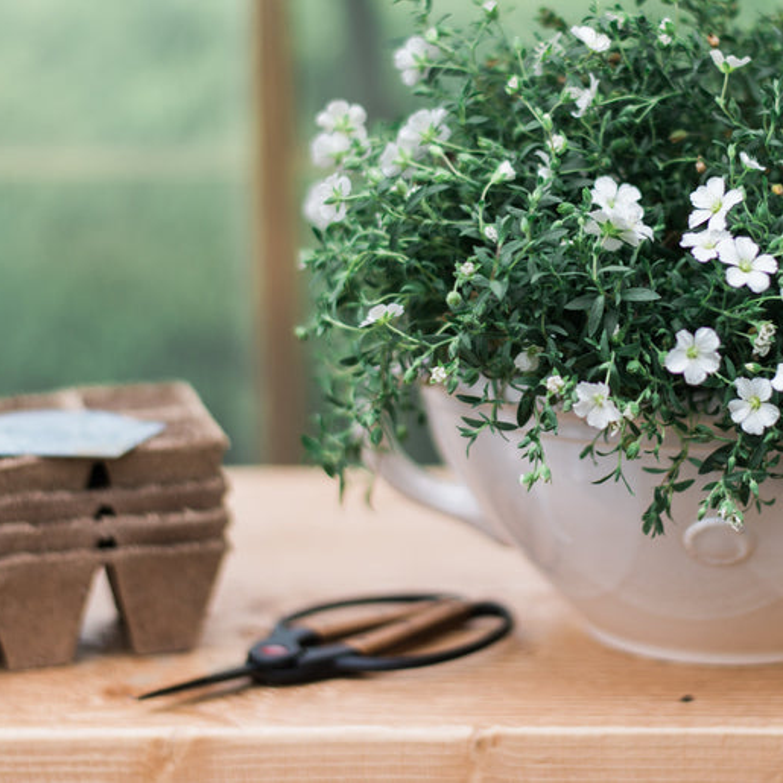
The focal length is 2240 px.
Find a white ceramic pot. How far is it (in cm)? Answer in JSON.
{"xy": [724, 563], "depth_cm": 85.0}
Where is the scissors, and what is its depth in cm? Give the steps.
Pixel: (359, 639)
Edges: (137, 698), (508, 610)
Size in pixels = √((508 - 137)² + (698 - 610)²) = 381 px
Actual size ≈ 15.6 cm
Depth = focal length · actual size / size in pixels = 2240 · 15.6 / 381 = 91.7 cm
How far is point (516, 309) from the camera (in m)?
0.817
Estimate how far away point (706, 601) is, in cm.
86.8
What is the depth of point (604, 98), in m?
0.836
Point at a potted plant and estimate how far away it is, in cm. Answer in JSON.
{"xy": [716, 294], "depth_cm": 80.4}
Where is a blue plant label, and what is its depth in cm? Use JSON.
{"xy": [40, 437], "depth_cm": 89.9}
